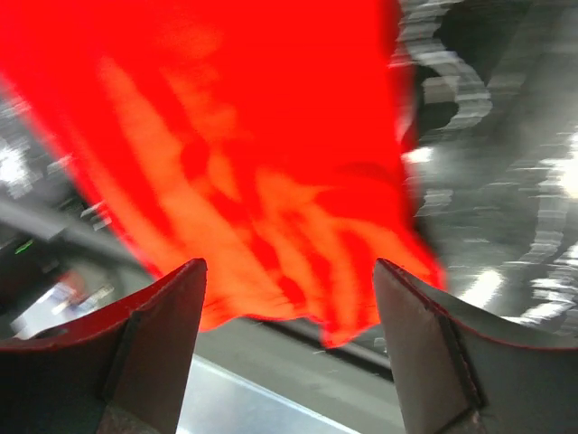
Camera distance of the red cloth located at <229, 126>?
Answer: Approximately 19.7cm.
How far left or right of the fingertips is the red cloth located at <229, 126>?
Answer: Close to 3.3cm to the left.
